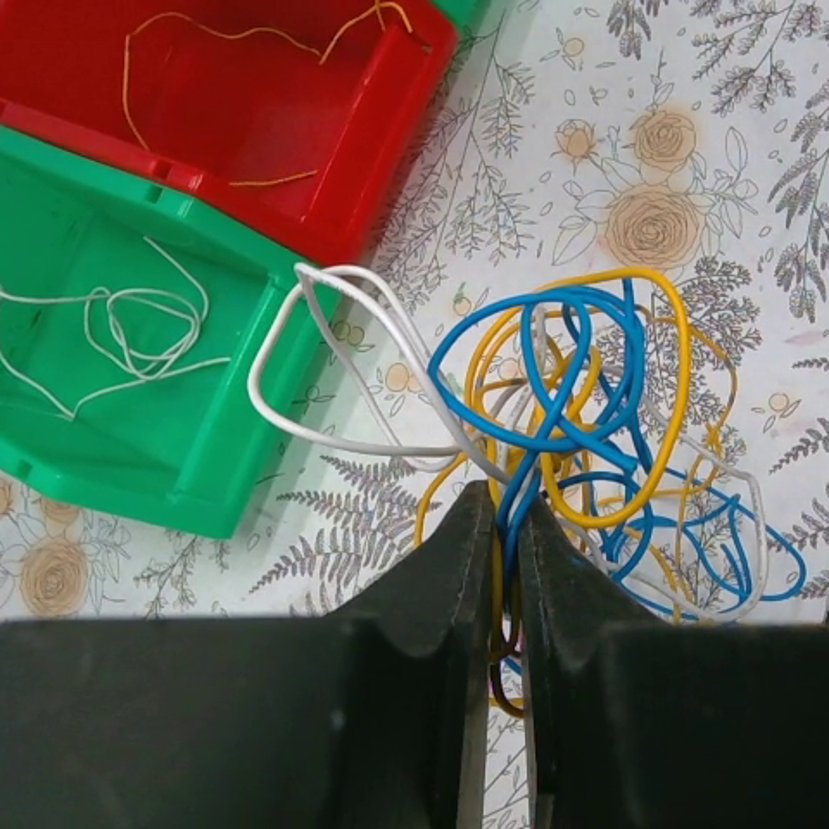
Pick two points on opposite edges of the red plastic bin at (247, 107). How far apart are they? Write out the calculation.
Real span ≈ 15.5 cm
Edge pixels: (25, 132), (413, 132)
Span in pixels = 413 - 25 = 388 px
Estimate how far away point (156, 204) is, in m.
0.25
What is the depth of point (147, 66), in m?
0.35
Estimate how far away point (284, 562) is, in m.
0.30
